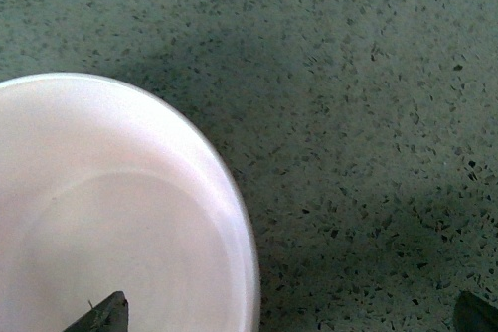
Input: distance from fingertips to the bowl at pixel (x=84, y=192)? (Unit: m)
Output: 0.088 m
